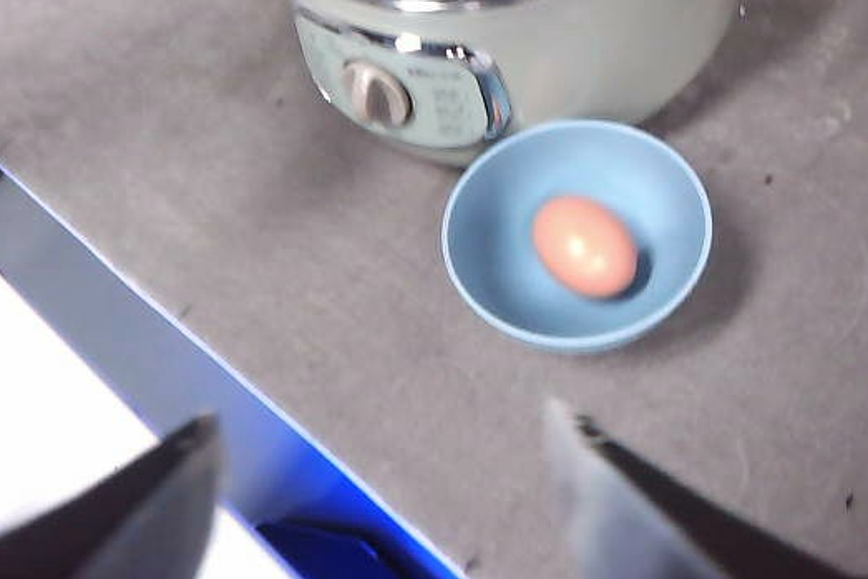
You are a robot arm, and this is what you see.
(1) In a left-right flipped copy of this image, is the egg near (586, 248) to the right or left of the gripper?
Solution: Left.
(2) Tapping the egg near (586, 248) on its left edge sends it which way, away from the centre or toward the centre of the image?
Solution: Away from the centre.
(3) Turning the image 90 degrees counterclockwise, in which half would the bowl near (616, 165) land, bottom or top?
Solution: Top.
